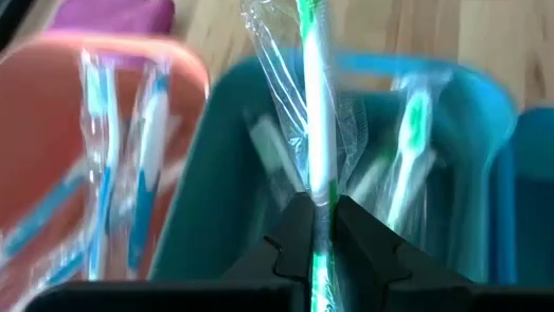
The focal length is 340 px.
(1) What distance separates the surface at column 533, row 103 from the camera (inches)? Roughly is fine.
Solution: 9in
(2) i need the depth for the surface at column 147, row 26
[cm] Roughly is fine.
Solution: 30cm
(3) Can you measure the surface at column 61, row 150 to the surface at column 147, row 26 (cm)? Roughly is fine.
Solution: 12cm
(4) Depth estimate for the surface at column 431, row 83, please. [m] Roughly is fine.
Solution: 0.16m
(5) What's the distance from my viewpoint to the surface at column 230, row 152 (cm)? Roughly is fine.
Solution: 20cm
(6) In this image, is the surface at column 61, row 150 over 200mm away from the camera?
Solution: yes
